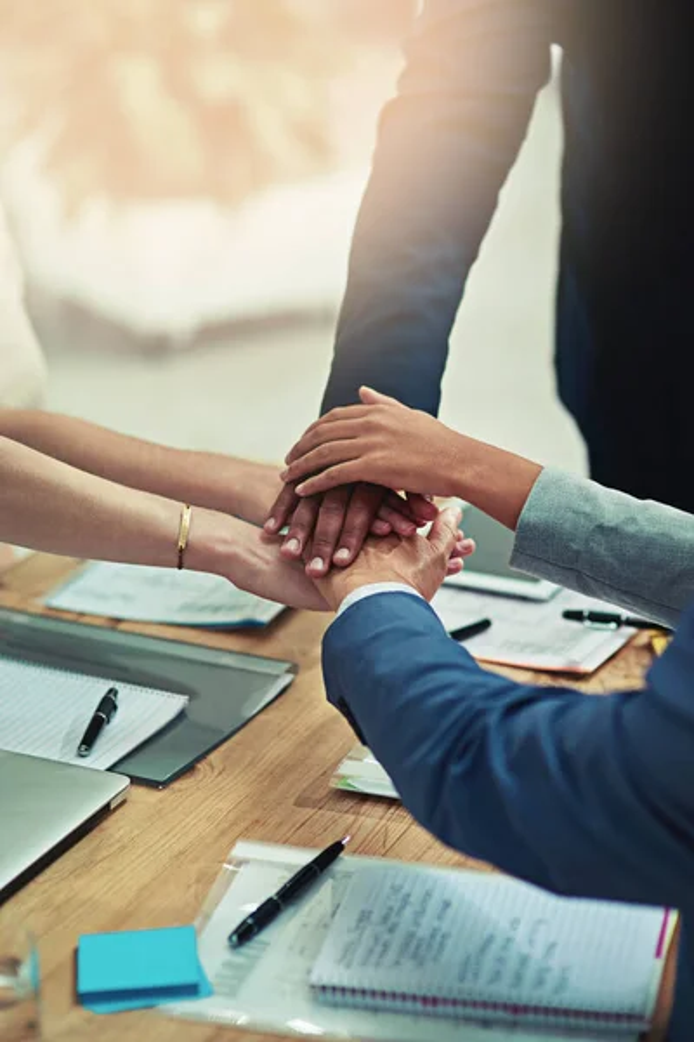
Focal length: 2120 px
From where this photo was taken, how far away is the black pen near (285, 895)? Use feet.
4.5 ft.
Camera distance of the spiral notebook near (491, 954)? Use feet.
4.3 ft.
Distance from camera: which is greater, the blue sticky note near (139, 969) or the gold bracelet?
The gold bracelet.
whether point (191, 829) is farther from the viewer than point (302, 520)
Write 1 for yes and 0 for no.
0
